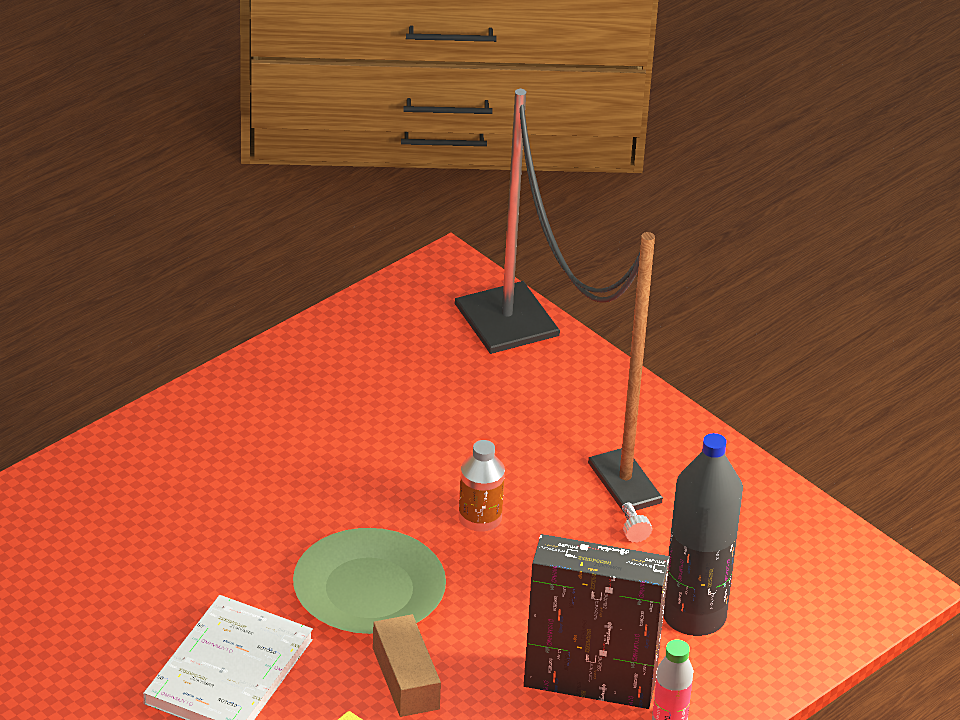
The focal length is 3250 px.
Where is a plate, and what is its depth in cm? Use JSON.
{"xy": [368, 578], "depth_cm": 442.8}
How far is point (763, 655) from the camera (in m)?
4.351
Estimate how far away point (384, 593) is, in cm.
440.7
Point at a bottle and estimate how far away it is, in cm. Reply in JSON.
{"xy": [673, 683], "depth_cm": 417.4}
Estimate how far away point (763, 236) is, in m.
6.097
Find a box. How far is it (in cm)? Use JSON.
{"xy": [406, 665], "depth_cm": 423.7}
